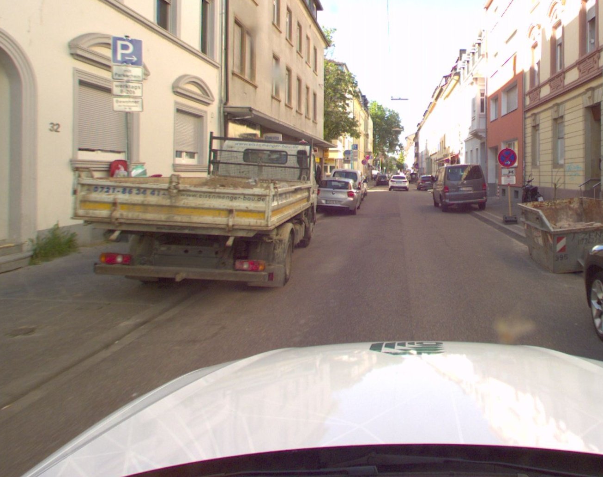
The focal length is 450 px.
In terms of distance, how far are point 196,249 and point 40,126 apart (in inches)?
181

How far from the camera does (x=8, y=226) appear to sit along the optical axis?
8.45 metres

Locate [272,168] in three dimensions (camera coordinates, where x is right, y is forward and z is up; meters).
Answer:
(-0.50, 9.61, 1.45)

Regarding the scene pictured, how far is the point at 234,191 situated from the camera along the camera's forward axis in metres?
5.14

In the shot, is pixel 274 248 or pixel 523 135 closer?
pixel 274 248

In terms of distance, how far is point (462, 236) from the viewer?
10.8m

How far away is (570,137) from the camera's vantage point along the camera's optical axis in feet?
43.7

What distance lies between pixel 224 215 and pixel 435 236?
698 cm

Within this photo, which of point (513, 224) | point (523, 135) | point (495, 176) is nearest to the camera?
point (513, 224)

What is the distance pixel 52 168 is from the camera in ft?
29.1

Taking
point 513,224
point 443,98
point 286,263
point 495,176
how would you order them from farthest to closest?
point 443,98, point 495,176, point 513,224, point 286,263

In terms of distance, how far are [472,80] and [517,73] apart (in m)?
8.33

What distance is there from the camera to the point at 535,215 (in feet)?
23.6

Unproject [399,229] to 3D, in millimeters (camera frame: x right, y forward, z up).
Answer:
(2807, 12270, 209)

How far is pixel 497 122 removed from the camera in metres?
23.2

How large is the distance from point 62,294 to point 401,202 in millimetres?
20106

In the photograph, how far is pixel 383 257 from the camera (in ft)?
27.4

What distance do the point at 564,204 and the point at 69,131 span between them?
9.52 m

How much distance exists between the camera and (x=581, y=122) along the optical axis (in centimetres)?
1230

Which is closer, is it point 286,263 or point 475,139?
point 286,263

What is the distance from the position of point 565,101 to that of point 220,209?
13611 millimetres

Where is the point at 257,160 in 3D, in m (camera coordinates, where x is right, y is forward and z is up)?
(-0.77, 9.16, 1.54)

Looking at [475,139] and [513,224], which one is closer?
[513,224]
